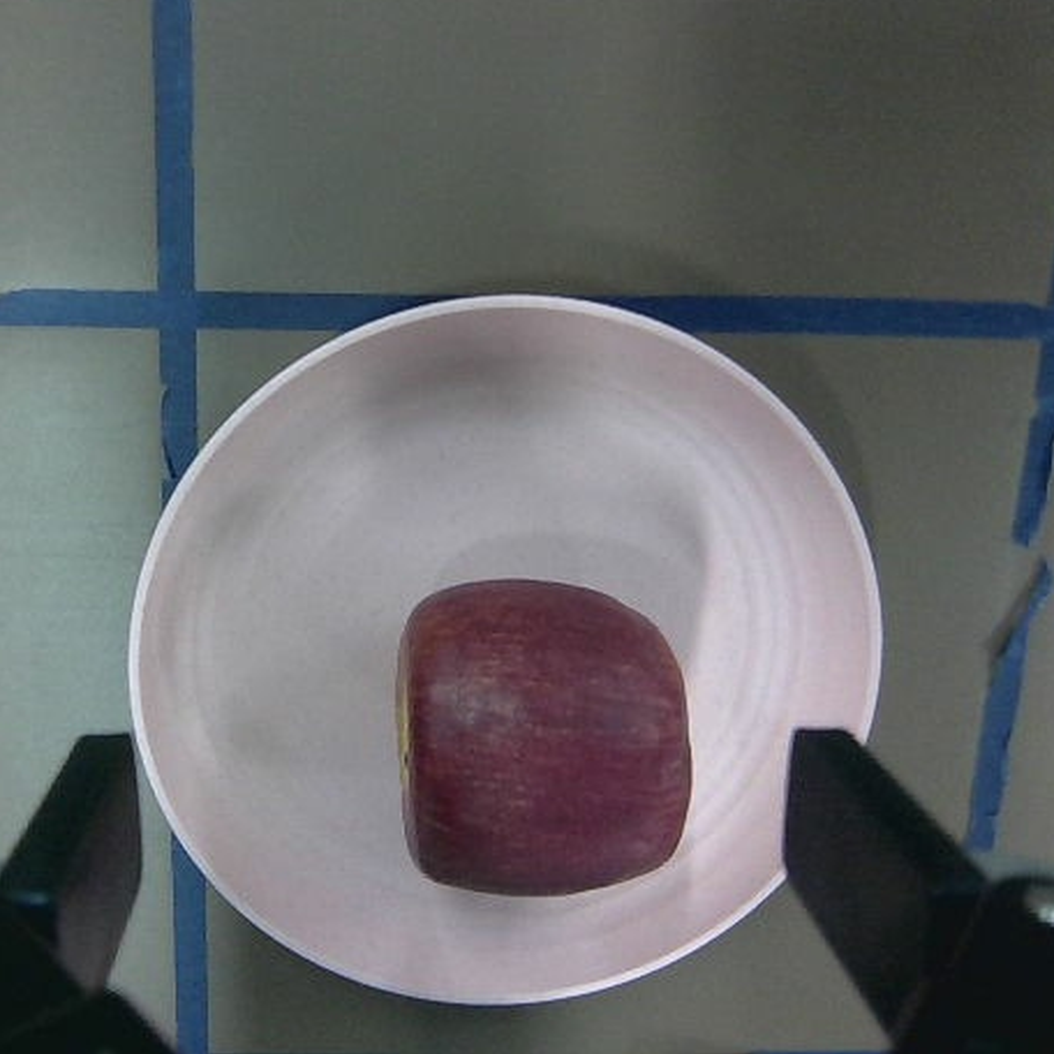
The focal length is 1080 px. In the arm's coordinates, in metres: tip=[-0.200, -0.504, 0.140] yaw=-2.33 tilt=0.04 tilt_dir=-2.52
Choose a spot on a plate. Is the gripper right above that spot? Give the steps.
Plate: at (479, 438)
Going straight down, the gripper lands at: (417, 528)
Error right in the picture ~ 0.018 m
Error up in the picture ~ 0.025 m
Picture right, in the arm's axes = (cos(yaw), sin(yaw)) = (cos(-2.33), sin(-2.33)) = (-0.688, -0.725)
Picture up, in the arm's axes = (-sin(yaw), cos(yaw)) = (0.725, -0.688)
Move = error right * picture right + error up * picture up = 0.018 * (-0.688, -0.725) + 0.025 * (0.725, -0.688) = (0.006, -0.030) m
Goal = tip + move = (-0.200, -0.504) + (0.006, -0.030) = (-0.194, -0.534) m
Distance to move = sqrt(0.006**2 + (-0.030)**2) = 0.031 m
Lined up (within 0.02 m)? 0.031 >= 0.02, so no
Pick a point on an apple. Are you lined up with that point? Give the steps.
Apple: at (544, 750)
Going straight down, the gripper lands at: (417, 528)
Error right in the picture ~ 0.024 m
Error up in the picture ~ -0.030 m
Picture right, in the arm's axes = (cos(yaw), sin(yaw)) = (cos(-2.33), sin(-2.33)) = (-0.688, -0.725)
Picture up, in the arm's axes = (-sin(yaw), cos(yaw)) = (0.725, -0.688)
Move = error right * picture right + error up * picture up = 0.024 * (-0.688, -0.725) + (-0.030) * (0.725, -0.688) = (-0.038, 0.003) m
Goal = tip + move = (-0.200, -0.504) + (-0.038, 0.003) = (-0.238, -0.501) m
Distance to move = sqrt((-0.038)**2 + 0.003**2) = 0.038 m
Lined up (within 0.02 m)? 0.038 >= 0.02, so no
